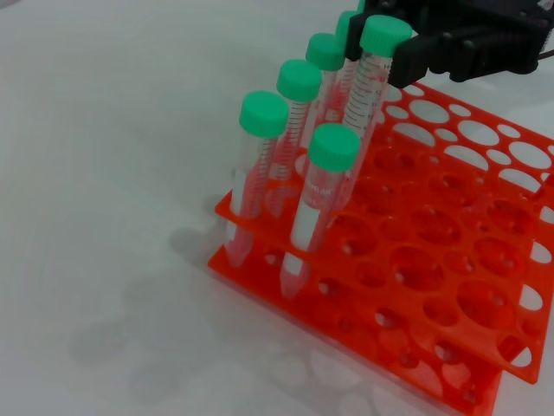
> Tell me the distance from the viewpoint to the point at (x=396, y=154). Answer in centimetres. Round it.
34 centimetres
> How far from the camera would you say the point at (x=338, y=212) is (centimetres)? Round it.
28 centimetres
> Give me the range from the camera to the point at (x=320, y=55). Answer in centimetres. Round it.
26 centimetres
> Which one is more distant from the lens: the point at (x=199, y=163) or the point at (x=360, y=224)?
The point at (x=199, y=163)
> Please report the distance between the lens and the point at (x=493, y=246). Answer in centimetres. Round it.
30 centimetres
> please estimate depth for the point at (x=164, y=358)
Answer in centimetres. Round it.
26 centimetres
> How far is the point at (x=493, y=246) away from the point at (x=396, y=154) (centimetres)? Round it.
8 centimetres
